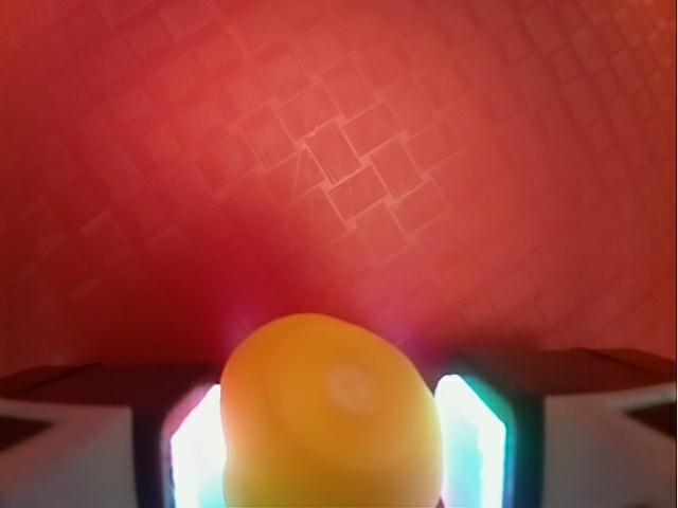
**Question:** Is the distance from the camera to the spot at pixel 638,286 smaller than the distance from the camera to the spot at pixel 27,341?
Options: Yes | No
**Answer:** No

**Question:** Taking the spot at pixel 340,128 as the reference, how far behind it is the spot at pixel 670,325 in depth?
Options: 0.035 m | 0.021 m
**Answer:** 0.021 m

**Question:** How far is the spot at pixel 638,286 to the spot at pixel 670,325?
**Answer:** 0.020 m.

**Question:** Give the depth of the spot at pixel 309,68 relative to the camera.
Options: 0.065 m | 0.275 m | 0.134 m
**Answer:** 0.065 m

